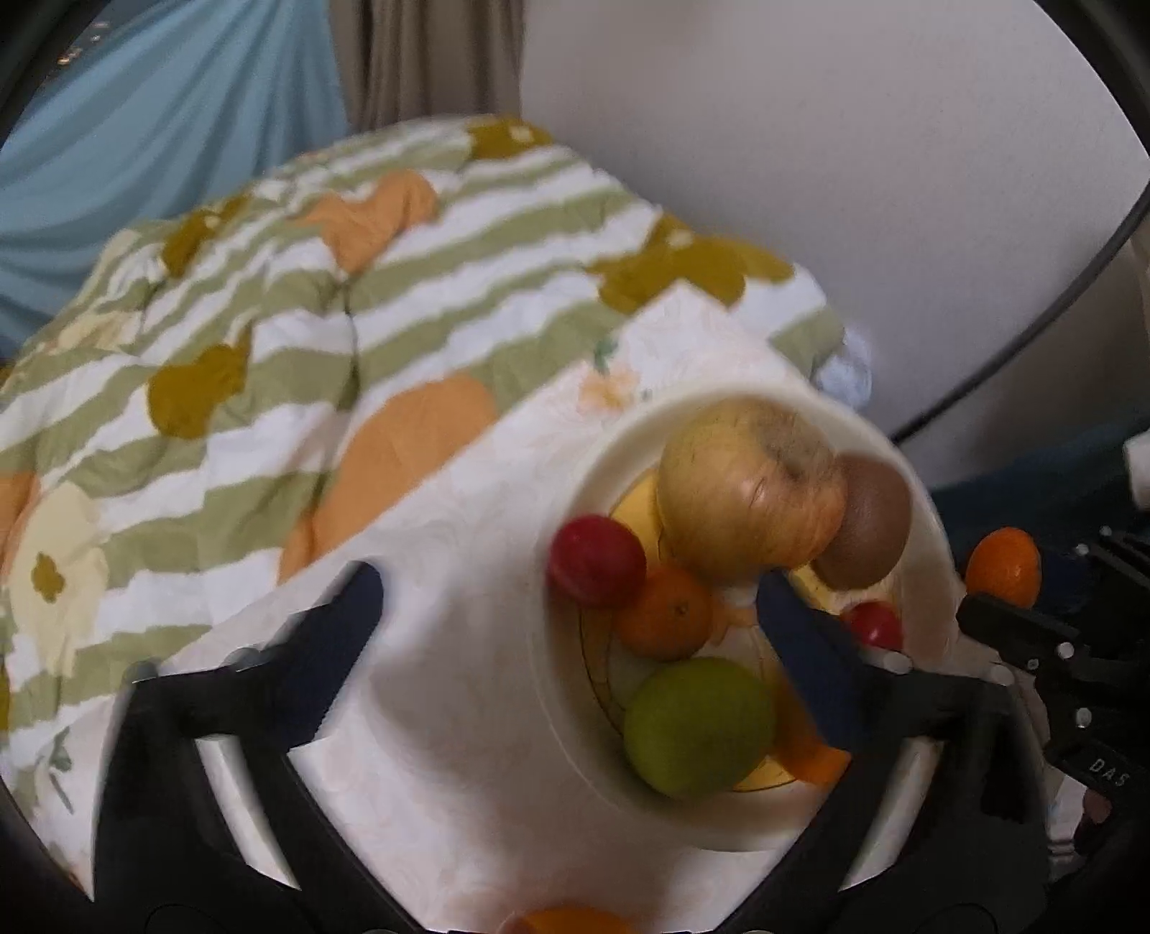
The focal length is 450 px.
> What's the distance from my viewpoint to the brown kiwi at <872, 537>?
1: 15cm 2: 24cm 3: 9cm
1: 15cm
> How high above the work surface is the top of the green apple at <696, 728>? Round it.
5cm
